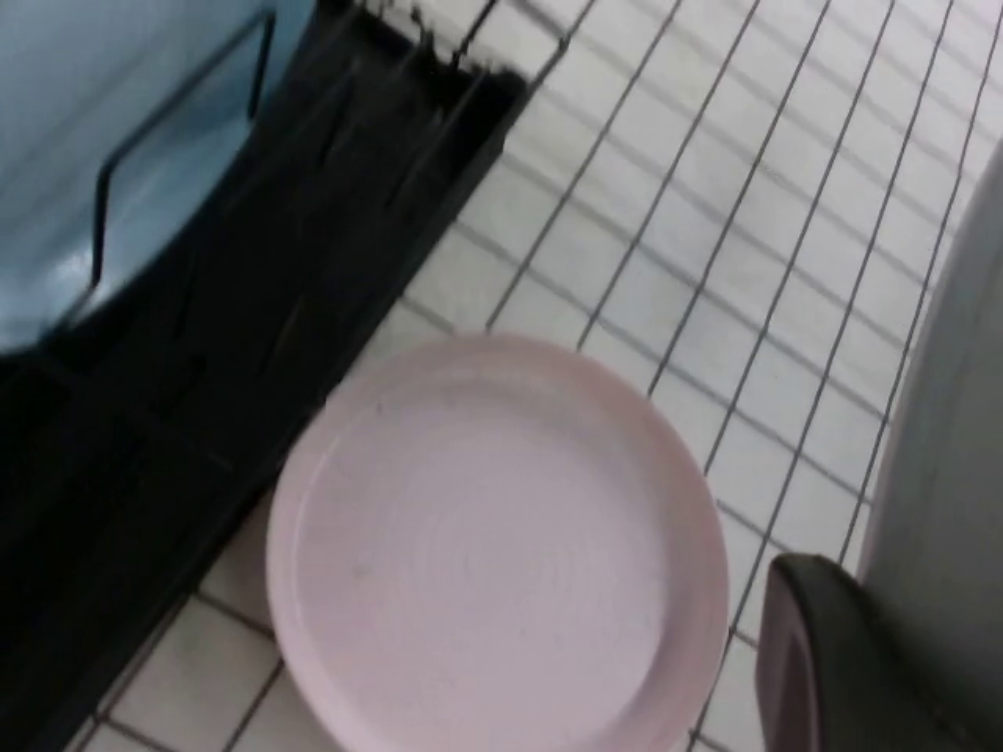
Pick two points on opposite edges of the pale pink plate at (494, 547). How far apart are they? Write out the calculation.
Real size ≈ 18.9 cm
Opposite edges: (267, 543), (723, 543)
Size in the image = 723 - 267 = 456 px
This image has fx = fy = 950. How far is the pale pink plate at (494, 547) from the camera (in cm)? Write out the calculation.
Depth = focal length × real size / size in the image = 950 × 18.9 / 456 = 39.4 cm
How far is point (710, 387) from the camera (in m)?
0.462
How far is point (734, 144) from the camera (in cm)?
53.6
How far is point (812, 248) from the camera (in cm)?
53.0
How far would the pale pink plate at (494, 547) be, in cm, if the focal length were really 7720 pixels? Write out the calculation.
Depth = focal length × real size / size in the image = 7720 × 18.9 / 456 = 320.0 cm
